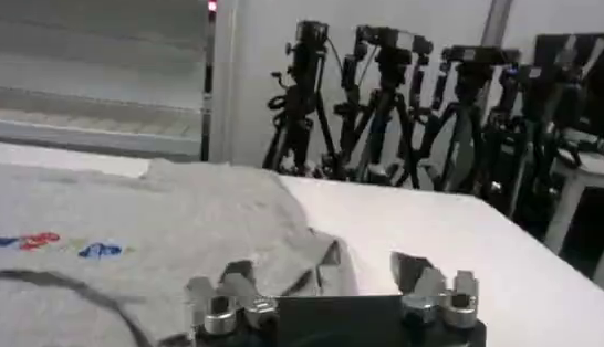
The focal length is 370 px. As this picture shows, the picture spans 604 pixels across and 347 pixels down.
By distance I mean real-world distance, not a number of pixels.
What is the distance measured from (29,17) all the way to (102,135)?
0.556m

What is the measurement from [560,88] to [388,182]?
2.007 feet

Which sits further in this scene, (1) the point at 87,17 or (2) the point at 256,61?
(2) the point at 256,61

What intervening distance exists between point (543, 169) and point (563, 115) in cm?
19.8

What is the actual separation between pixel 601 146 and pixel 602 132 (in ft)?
0.764

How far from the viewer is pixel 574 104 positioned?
1092 millimetres

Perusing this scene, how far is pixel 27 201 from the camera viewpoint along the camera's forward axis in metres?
0.394

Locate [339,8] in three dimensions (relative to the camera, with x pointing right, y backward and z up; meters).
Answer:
(0.145, -1.435, 0.638)

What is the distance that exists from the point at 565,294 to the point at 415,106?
953 mm

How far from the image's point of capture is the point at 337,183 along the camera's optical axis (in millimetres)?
582

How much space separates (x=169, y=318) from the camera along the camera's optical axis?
0.784ft

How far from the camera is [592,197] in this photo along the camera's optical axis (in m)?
1.350

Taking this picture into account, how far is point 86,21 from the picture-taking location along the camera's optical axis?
1.168m

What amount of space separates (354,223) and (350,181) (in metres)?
0.698

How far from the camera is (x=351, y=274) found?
12.85 inches

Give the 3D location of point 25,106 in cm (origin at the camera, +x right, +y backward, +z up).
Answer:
(-76.1, -104.8, 18.4)

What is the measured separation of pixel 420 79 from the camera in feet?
4.040

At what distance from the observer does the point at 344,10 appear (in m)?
1.441

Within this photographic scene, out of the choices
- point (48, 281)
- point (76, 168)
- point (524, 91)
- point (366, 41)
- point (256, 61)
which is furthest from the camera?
point (256, 61)

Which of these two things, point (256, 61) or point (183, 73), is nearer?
point (183, 73)

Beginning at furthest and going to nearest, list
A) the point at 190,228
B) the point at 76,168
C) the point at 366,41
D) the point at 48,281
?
the point at 366,41
the point at 76,168
the point at 190,228
the point at 48,281

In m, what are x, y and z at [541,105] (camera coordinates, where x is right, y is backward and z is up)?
(0.811, -1.204, 0.231)

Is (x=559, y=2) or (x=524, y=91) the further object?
(x=559, y=2)
